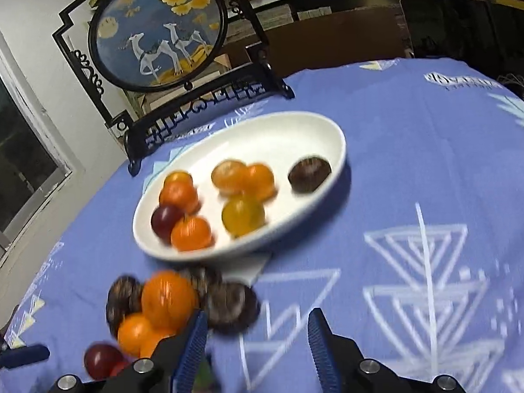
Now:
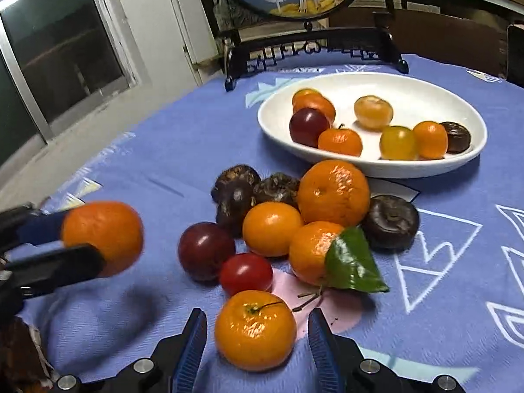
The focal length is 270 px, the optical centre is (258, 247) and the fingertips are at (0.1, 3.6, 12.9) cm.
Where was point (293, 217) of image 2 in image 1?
[147, 325]
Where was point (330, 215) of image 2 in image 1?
[162, 324]
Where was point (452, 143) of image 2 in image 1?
[309, 183]
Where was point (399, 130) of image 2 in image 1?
[236, 203]
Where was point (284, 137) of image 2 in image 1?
[148, 238]
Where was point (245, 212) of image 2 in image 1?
[121, 326]
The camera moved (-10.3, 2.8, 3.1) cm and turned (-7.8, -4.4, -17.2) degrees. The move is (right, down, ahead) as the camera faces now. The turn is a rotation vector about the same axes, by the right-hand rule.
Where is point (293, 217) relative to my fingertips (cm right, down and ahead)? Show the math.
In image 1: (147, 325)
Lens distortion: too large to triangulate
Estimated depth ≈ 16.6 cm
Right of the camera = (x - centre x) × depth / focal length = (293 - 258) × 16.6 / 270 = 2.2 cm
Down from the camera = (y - centre y) × depth / focal length = (217 - 247) × 16.6 / 270 = -1.8 cm
From the fingertips = (right, down, depth) - fingertips = (2.2, -1.8, 16.6) - (0.1, 3.6, 12.9) = (2.1, -5.4, 3.7) cm
Would closing now pinch that exact spot? no
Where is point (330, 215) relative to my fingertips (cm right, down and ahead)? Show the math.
In image 1: (162, 324)
Lens distortion: too large to triangulate
Estimated depth ≈ 15.0 cm
Right of the camera = (x - centre x) × depth / focal length = (330 - 258) × 15.0 / 270 = 4.0 cm
Down from the camera = (y - centre y) × depth / focal length = (215 - 247) × 15.0 / 270 = -1.8 cm
From the fingertips = (right, down, depth) - fingertips = (4.0, -1.8, 15.0) - (0.1, 3.6, 12.9) = (3.9, -5.4, 2.1) cm
Would closing now pinch that exact spot? no
